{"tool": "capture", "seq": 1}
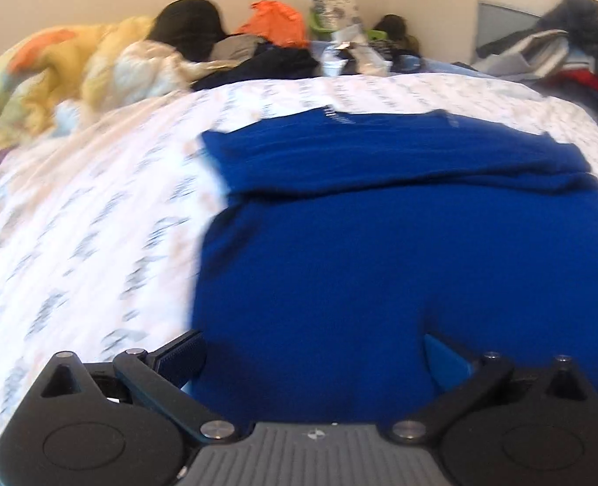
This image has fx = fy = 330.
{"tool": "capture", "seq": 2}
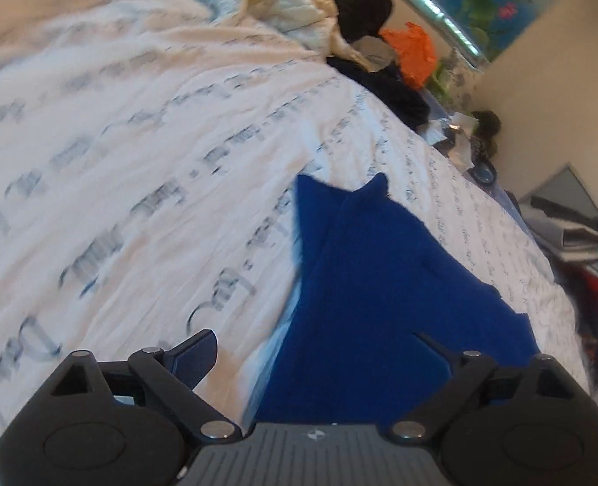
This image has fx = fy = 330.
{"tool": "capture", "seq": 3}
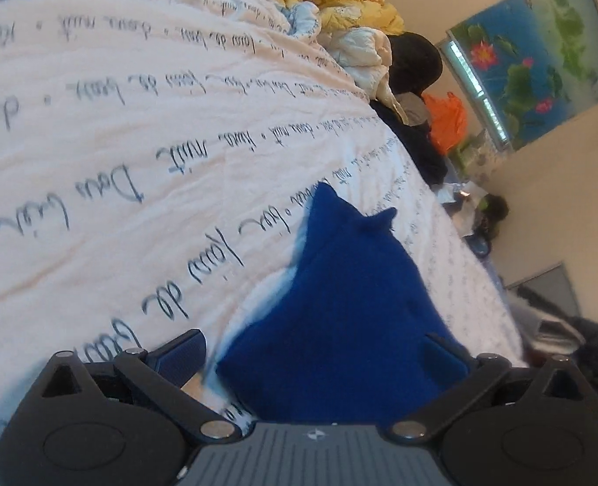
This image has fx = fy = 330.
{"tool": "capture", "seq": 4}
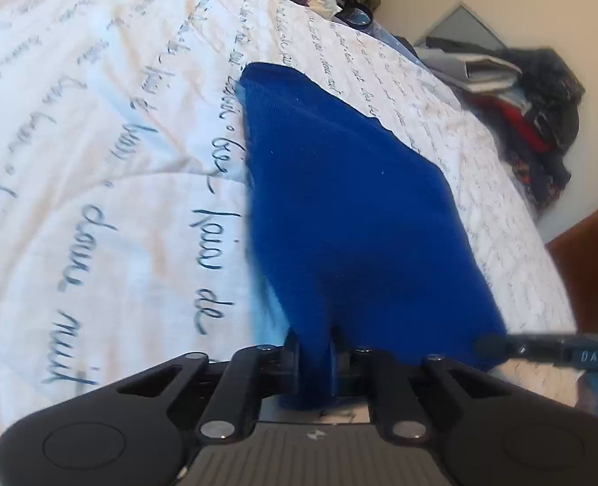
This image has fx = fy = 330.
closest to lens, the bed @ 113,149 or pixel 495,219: The bed @ 113,149
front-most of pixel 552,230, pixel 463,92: Pixel 463,92
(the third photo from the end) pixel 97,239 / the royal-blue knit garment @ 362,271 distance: 20 cm
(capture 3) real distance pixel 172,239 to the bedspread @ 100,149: 7 cm
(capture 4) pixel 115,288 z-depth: 13 cm
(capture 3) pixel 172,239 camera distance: 17 cm
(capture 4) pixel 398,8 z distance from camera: 211 cm
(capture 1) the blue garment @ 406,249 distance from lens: 19 cm
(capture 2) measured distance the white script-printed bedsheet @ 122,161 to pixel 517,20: 296 cm
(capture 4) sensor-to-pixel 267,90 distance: 24 cm
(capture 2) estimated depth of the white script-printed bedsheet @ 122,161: 19 cm
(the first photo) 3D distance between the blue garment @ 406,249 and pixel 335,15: 247 cm
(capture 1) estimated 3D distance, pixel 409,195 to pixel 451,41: 269 cm
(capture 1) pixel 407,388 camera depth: 12 cm
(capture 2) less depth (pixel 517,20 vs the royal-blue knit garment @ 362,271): The royal-blue knit garment @ 362,271
